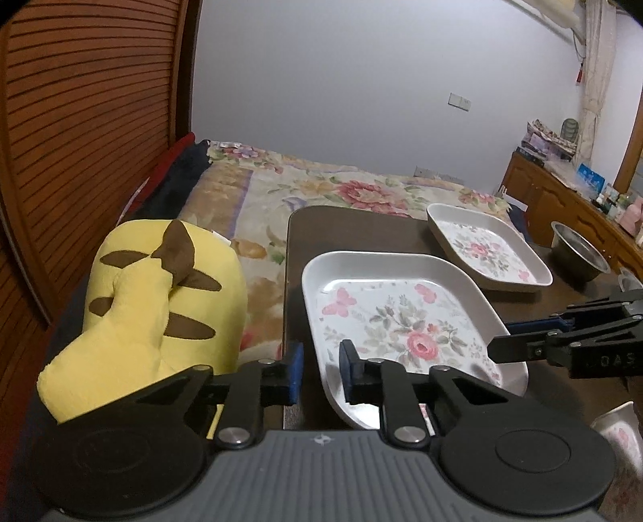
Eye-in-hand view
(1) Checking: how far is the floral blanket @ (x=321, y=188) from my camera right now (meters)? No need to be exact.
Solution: 1.02 m
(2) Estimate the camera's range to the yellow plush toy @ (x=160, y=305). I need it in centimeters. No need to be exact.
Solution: 26 cm
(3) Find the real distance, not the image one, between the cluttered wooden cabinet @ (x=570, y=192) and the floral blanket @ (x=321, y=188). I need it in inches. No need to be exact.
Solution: 61 in
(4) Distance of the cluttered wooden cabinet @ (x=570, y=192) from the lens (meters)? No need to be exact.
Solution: 1.31 m
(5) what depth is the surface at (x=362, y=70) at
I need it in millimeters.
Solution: 1537 mm
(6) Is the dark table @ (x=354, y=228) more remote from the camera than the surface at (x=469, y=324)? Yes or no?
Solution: yes
